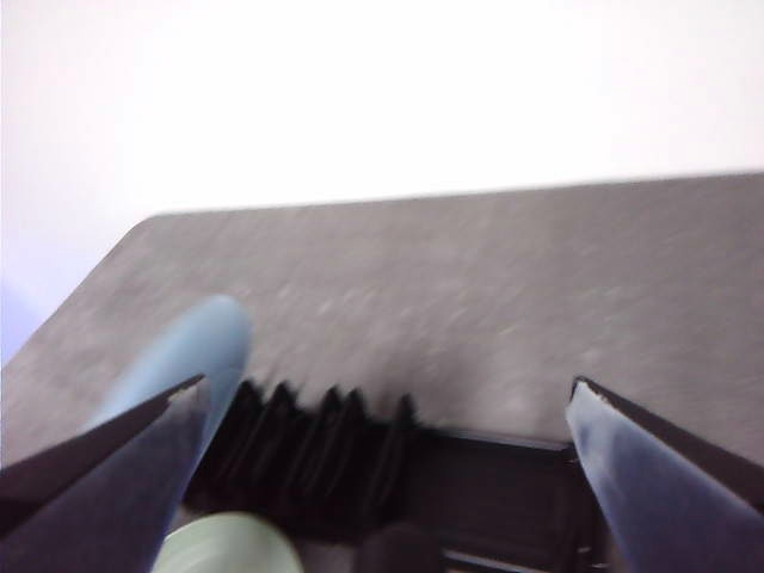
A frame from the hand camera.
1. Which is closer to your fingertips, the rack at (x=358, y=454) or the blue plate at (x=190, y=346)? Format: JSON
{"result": "blue plate"}
